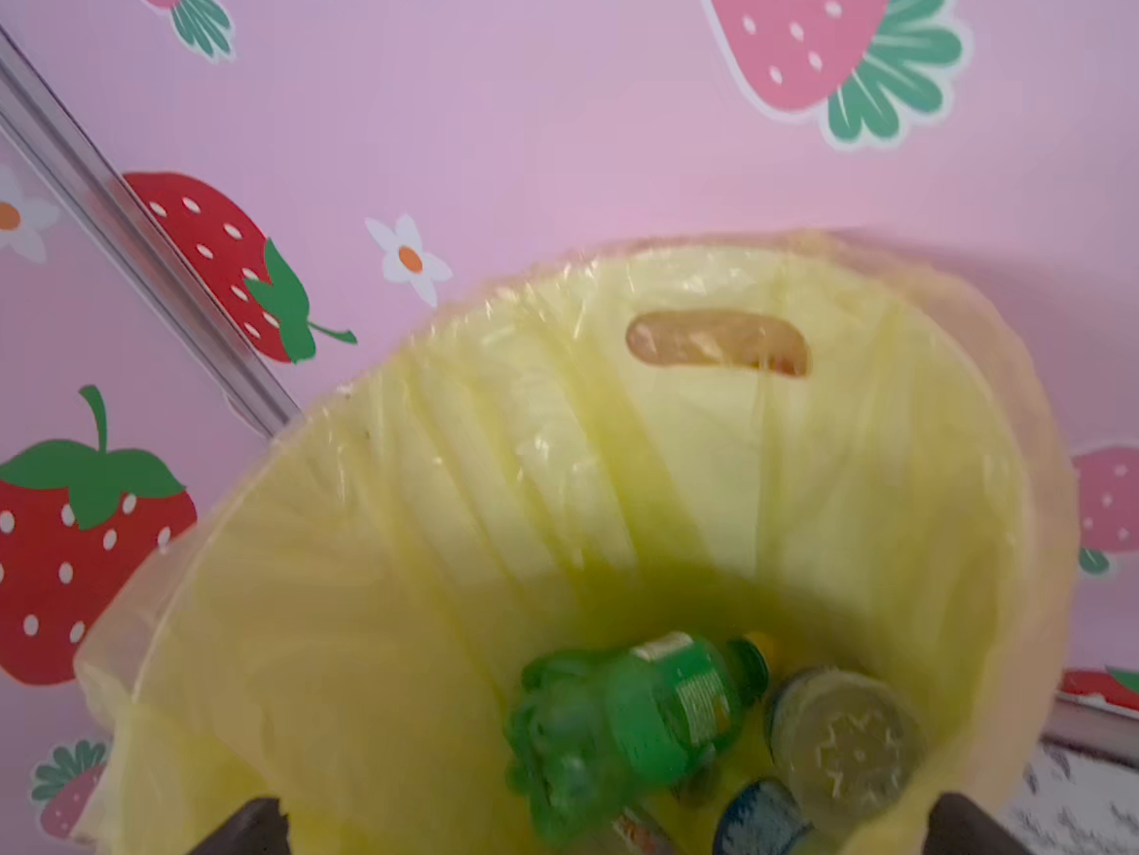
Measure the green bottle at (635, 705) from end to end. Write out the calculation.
Real span ~ 15.6 cm
Edges: (507, 777), (756, 638)
Span in the image = sqrt((756 - 507)**2 + (777 - 638)**2) = 285 px
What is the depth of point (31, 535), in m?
0.51
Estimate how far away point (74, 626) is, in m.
0.54
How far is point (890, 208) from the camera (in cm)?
25.8
